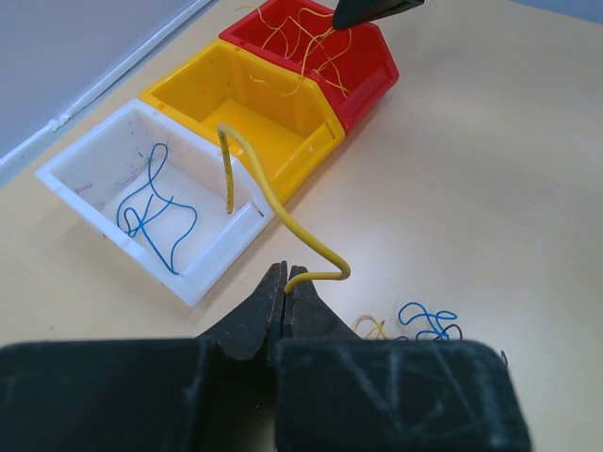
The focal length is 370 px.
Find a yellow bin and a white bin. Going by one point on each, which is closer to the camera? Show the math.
Yellow bin: pixel (227, 85), depth ≈ 44.5 cm
White bin: pixel (101, 169), depth ≈ 35.6 cm
Depths: 35.6 < 44.5
Closer to the camera: white bin
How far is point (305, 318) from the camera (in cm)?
8.9
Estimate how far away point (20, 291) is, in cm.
34.5
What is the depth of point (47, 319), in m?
0.331
